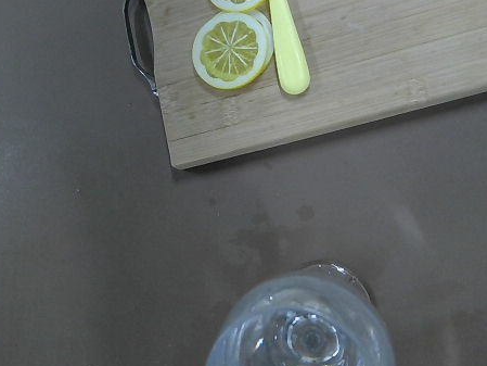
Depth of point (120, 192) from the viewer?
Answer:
405 mm
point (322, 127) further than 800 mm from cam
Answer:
Nope
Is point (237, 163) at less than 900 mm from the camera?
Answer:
Yep
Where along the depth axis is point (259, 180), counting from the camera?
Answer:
381 mm
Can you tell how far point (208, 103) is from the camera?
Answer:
380 mm
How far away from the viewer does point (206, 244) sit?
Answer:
384 mm
